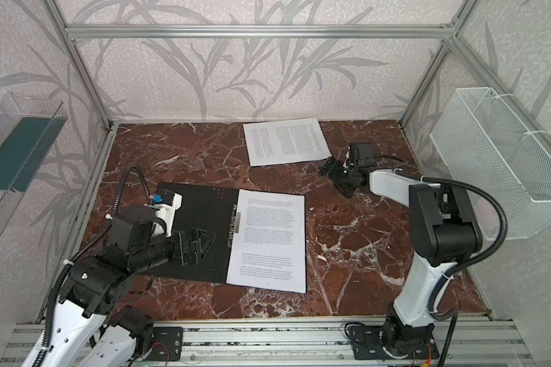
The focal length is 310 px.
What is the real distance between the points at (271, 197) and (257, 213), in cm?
7.7
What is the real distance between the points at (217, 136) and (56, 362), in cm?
86.1
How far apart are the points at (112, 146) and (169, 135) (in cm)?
21.4
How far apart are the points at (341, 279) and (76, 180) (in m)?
0.902
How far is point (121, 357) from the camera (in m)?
0.612
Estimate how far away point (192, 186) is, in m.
1.061
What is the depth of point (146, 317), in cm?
67.9
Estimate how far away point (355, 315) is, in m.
0.803
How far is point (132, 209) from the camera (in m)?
0.545
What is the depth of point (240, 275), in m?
0.856
